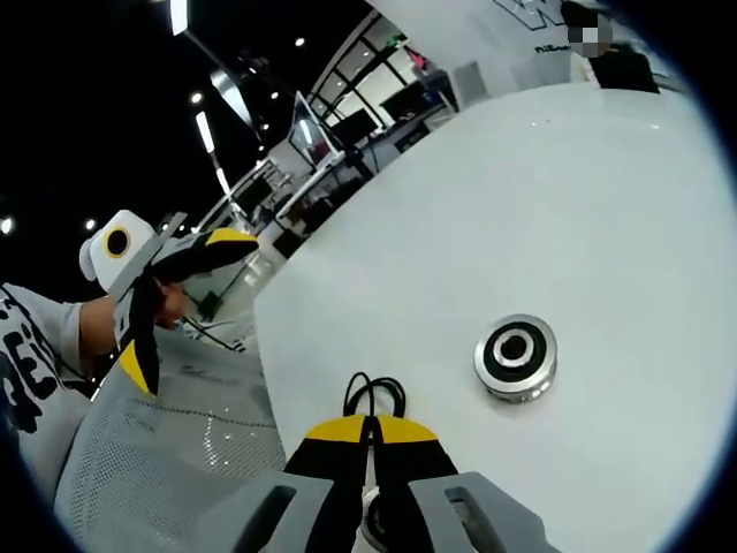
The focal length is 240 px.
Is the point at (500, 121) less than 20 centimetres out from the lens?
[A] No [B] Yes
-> [A]
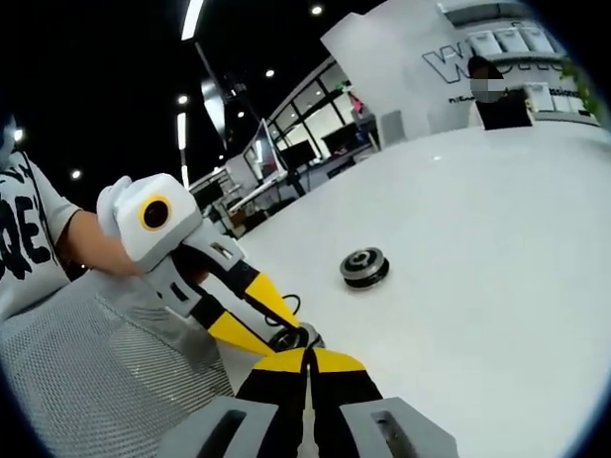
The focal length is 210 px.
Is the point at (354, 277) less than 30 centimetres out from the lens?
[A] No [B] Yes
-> [B]
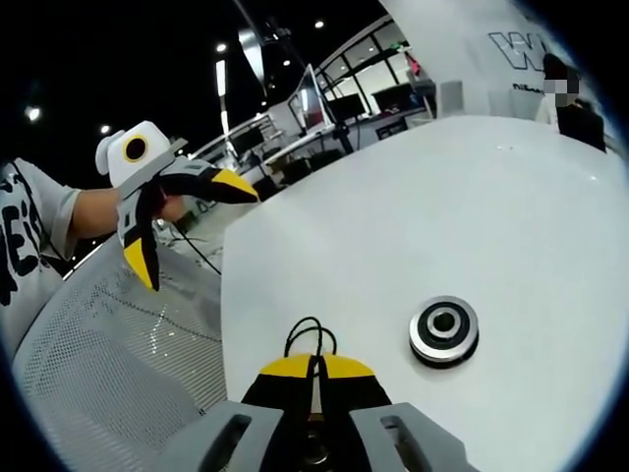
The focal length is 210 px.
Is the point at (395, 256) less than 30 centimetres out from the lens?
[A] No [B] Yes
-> [B]
